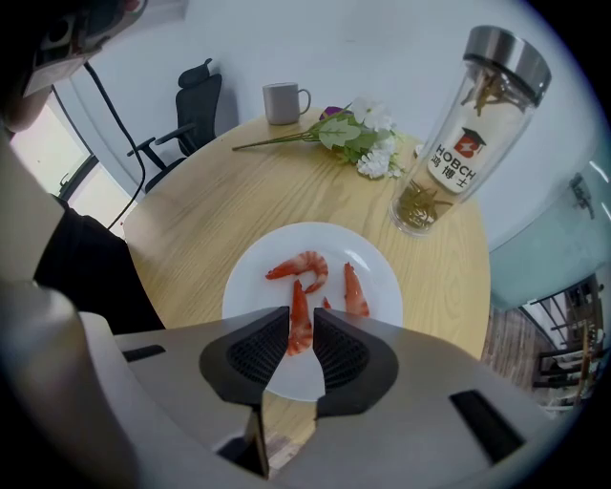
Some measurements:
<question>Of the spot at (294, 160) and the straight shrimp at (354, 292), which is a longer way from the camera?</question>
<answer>the spot at (294, 160)</answer>
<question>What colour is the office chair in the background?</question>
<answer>Black</answer>
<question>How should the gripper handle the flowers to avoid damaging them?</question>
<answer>Hold them gently by the stem</answer>
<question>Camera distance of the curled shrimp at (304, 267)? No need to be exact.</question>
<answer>129 mm</answer>
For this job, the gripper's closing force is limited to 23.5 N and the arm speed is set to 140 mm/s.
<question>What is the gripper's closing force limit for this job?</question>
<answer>23.5 N</answer>
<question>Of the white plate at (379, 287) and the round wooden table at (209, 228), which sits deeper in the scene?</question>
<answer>the round wooden table</answer>
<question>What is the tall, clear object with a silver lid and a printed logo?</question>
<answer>A glass bottle</answer>
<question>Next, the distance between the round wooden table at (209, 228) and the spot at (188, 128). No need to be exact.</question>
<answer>969 mm</answer>
